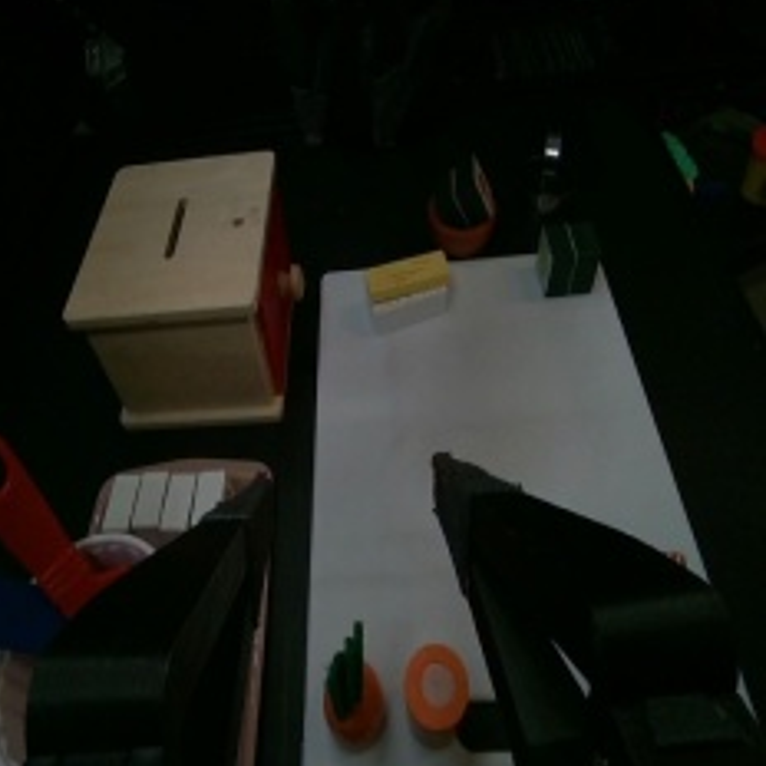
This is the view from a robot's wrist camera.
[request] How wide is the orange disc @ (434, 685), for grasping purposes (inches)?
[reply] I'd estimate 1.3 in.
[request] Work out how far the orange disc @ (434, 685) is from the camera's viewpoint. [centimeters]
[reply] 27.0 cm or so.
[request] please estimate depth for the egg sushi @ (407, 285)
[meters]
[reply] 0.403 m from the camera.
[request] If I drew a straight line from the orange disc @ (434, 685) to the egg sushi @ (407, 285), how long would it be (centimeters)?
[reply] That's roughly 22.4 cm.
